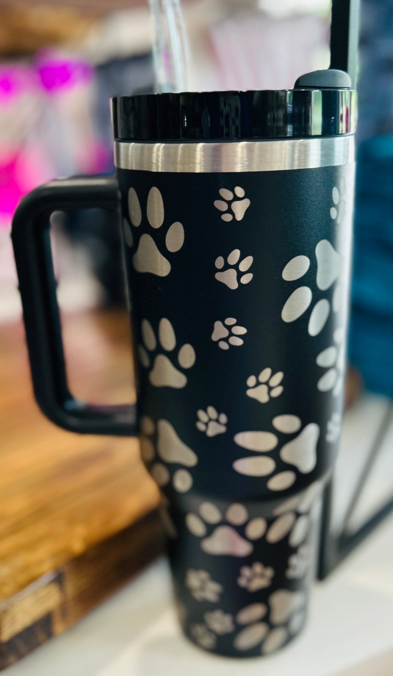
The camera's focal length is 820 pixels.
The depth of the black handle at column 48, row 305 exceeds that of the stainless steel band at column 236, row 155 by 57 millimetres.
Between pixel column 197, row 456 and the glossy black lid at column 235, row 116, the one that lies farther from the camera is pixel column 197, row 456.
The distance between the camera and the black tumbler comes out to 348 millimetres.
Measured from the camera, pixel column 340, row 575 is 470 millimetres away.
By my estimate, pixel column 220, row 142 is 325 millimetres from the camera.
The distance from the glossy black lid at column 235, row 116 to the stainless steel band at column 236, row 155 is 15 millimetres.
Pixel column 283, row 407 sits 362 millimetres from the camera.
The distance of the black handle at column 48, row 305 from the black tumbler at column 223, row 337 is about 89 millimetres.
